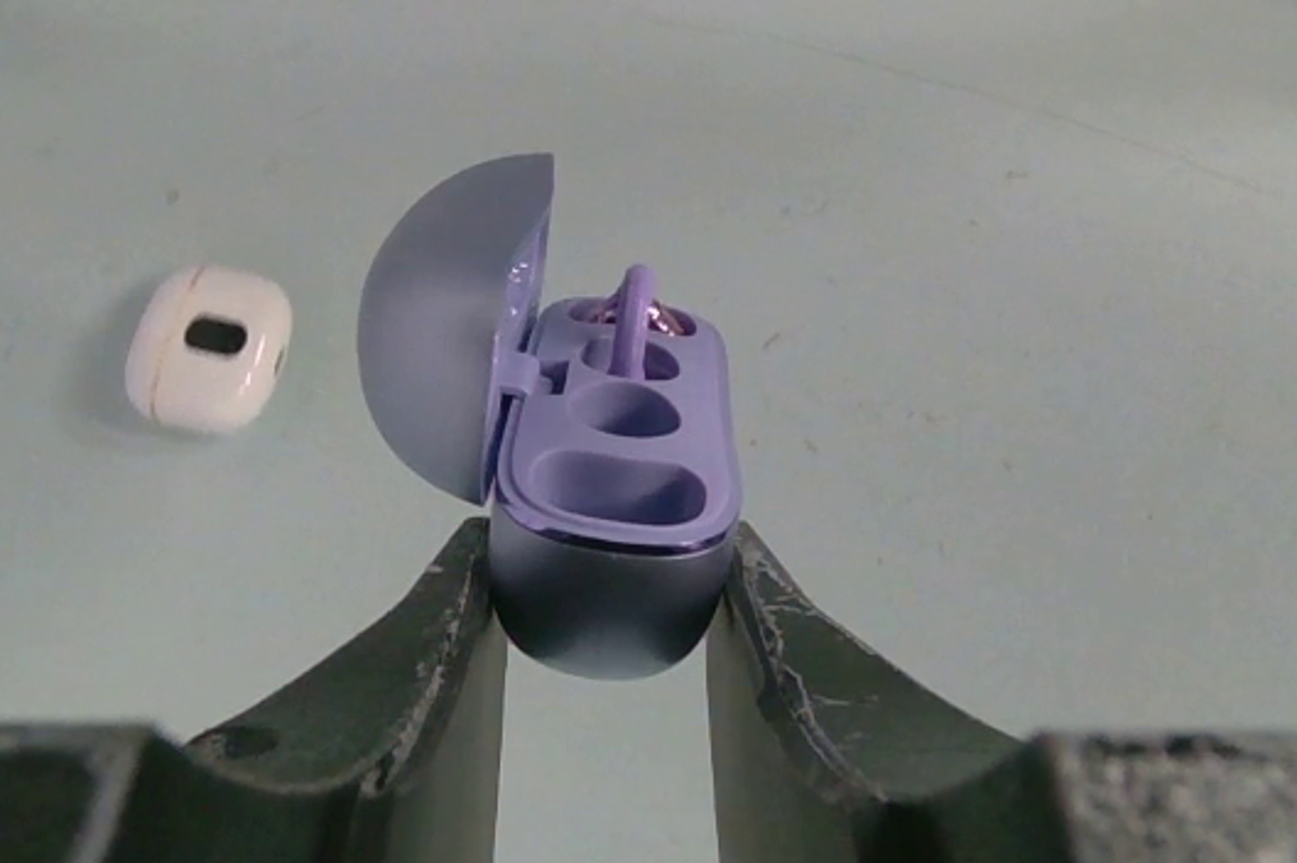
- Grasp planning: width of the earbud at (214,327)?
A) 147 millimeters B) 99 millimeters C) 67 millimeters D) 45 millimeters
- D
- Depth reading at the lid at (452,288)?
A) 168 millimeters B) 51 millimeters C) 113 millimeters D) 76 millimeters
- C
